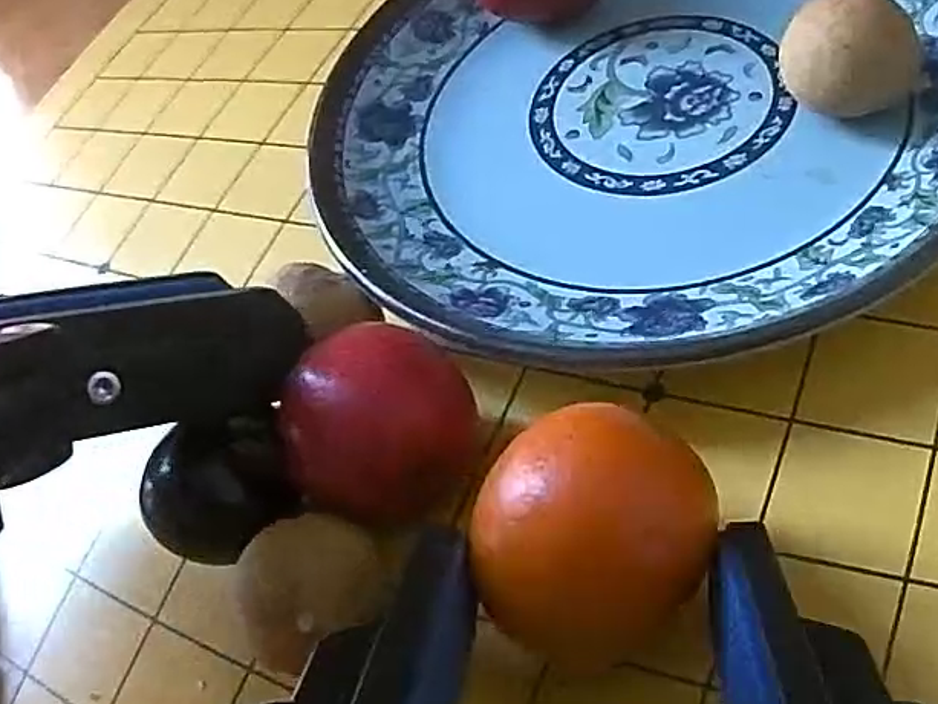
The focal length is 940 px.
Input: If you measured from the camera, would the orange located at (x=591, y=527) or the tan round fruit located at (x=845, y=43) be closer?
Output: The orange
Input: Teleop here, how wide is the orange located at (x=591, y=527) so I can set the jaws? I need it in inches.
Output: 1.1 inches
Input: Distance of the blue-patterned plate located at (x=608, y=189) from the lens? I need it in inches.
Output: 7.1 inches
